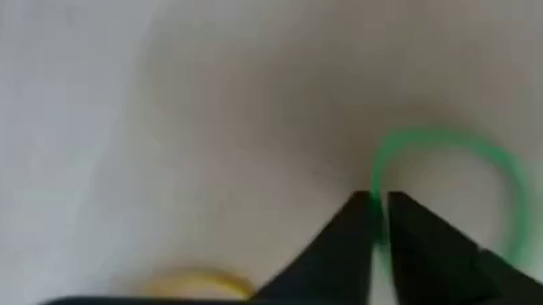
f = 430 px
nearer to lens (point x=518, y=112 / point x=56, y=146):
point x=518, y=112
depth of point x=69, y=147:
11.6 centimetres
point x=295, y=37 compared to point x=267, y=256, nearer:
point x=295, y=37
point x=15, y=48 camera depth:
10.7 centimetres
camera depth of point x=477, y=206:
10.6 centimetres
